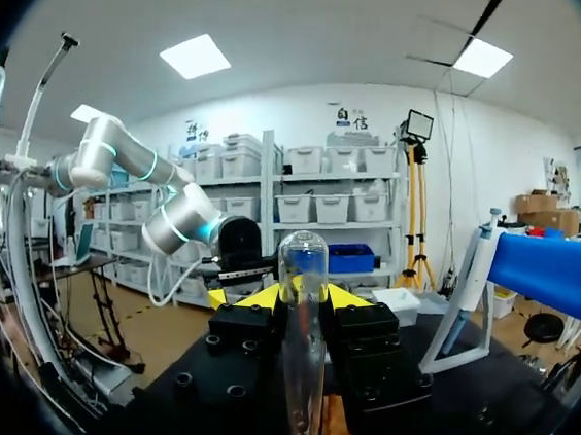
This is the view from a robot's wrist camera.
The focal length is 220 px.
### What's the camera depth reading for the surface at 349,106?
2.25 m

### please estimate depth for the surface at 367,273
1.67 m

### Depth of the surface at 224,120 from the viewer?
2.54 m

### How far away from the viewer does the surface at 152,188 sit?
2.11 m

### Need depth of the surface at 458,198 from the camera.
2.02 m

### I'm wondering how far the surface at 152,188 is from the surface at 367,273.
2.37 m

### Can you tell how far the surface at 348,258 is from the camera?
1.68 m

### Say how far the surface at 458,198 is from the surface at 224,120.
3.11 m

